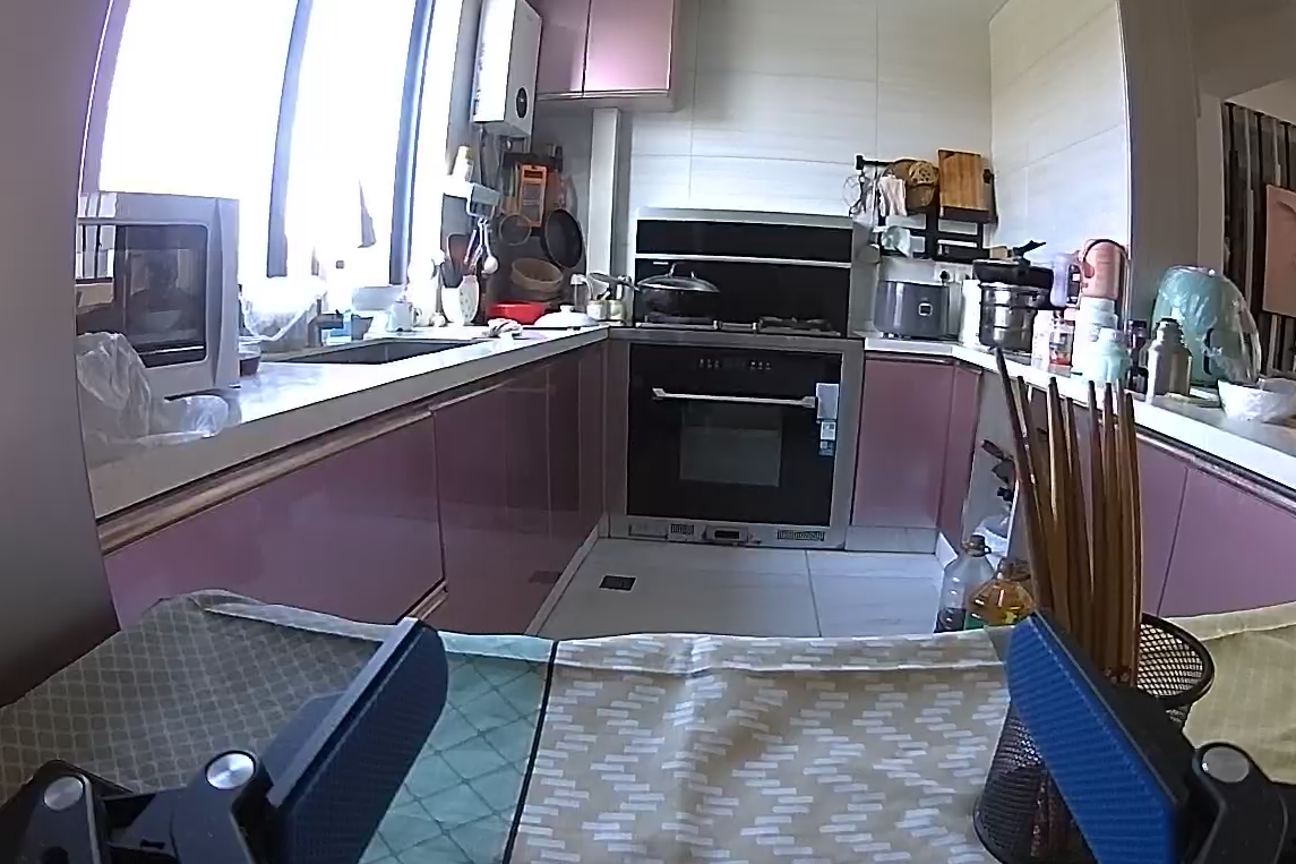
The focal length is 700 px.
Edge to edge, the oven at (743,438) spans 0.8 m.
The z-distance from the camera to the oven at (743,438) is 2.5 m.
